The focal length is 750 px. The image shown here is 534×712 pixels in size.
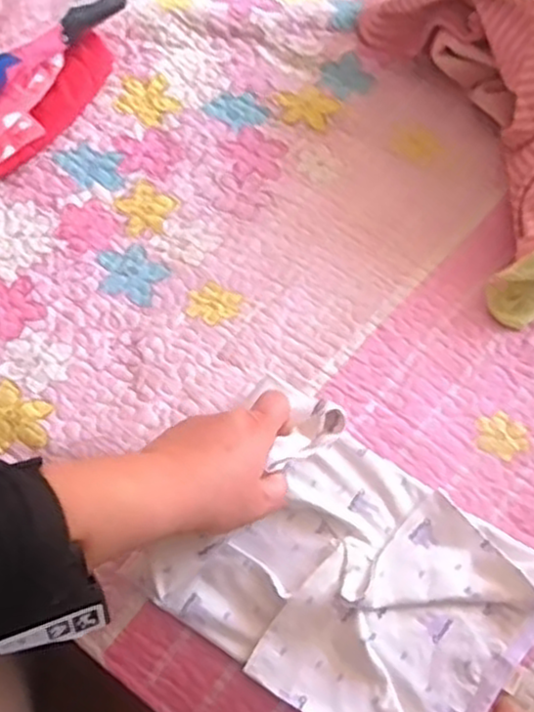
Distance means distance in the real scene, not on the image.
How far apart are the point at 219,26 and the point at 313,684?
592 millimetres

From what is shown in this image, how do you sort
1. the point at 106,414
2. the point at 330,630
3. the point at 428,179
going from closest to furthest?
1. the point at 330,630
2. the point at 106,414
3. the point at 428,179

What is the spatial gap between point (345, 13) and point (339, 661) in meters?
0.59

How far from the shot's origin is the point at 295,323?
0.61 m

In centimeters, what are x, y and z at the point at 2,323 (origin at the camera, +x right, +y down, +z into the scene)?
(-20.7, -2.3, 59.7)

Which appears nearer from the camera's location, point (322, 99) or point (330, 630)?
point (330, 630)

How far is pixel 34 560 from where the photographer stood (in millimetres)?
365

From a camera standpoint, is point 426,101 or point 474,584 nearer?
point 474,584

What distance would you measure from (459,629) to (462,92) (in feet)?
1.60

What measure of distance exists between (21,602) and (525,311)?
17.74 inches

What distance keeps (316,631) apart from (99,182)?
1.378 ft

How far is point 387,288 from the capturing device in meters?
0.63

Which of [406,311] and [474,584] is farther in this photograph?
[406,311]

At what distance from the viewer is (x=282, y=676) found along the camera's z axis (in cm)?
48.3

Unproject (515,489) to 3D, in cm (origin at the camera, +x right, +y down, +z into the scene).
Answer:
(18.8, 10.1, 55.0)

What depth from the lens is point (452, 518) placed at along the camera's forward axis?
524 millimetres

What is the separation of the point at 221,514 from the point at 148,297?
0.23 m

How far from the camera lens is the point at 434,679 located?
484mm

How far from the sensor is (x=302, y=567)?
1.682ft

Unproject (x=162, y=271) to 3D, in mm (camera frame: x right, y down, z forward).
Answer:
(-86, -68, 632)

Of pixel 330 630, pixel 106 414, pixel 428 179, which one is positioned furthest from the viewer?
pixel 428 179

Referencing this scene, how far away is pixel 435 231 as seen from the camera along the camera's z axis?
0.66m

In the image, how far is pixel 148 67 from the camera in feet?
2.38
